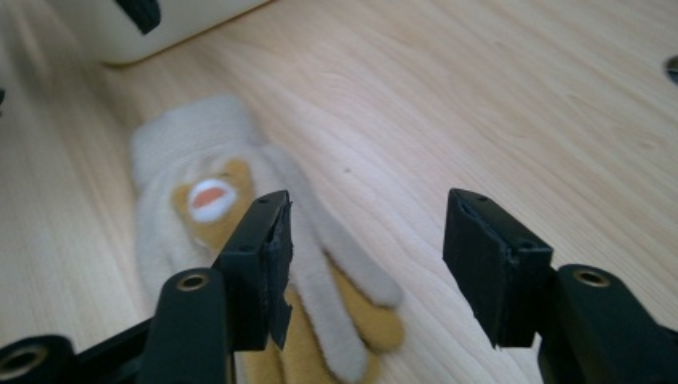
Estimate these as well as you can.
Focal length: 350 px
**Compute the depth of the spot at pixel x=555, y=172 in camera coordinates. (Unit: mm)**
It's 238 mm away.

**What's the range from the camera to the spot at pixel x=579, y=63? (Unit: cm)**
29.1 cm.

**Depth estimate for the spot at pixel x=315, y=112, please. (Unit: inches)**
Looks like 10.3 in.

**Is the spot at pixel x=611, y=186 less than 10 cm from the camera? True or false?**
False.

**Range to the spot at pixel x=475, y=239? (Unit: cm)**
It's roughly 8.2 cm from the lens.

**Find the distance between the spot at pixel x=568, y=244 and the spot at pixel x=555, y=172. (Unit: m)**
0.053 m

